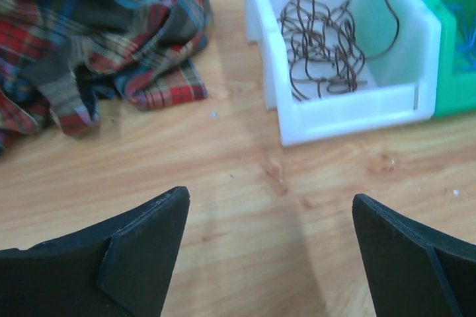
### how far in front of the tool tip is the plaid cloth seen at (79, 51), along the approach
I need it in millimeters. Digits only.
109

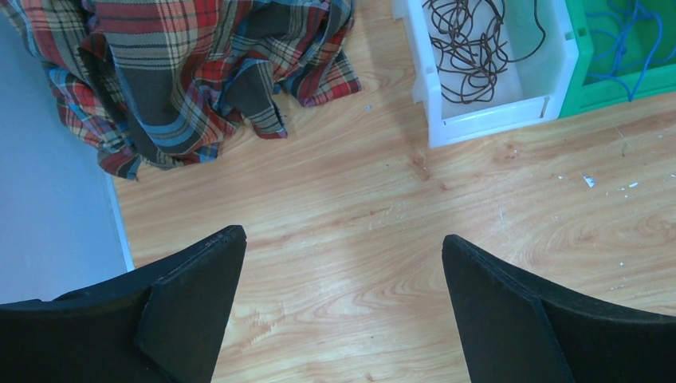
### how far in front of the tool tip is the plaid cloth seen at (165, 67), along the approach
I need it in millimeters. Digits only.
132

